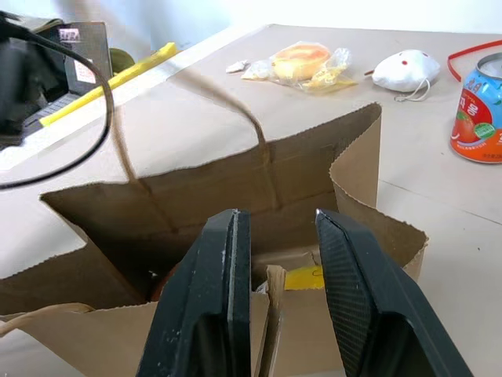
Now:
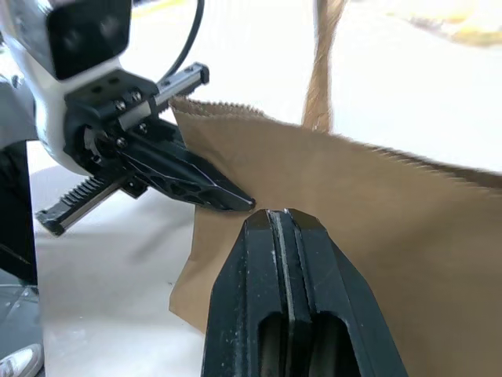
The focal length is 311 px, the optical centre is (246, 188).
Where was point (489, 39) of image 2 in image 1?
[331, 92]
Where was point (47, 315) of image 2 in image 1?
out of view
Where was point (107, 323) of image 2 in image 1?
out of view
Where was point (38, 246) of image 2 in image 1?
out of view
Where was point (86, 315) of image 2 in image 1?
out of view
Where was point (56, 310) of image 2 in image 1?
out of view
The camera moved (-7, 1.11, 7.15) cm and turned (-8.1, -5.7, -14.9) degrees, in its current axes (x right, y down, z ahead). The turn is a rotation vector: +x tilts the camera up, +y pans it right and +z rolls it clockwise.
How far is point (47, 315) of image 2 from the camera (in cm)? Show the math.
Same point in image 1: out of view, so can't triangulate
Depth by eye ≈ 19.8 cm
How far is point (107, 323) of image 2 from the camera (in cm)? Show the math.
Same point in image 1: out of view, so can't triangulate
Depth by eye ≈ 19.0 cm
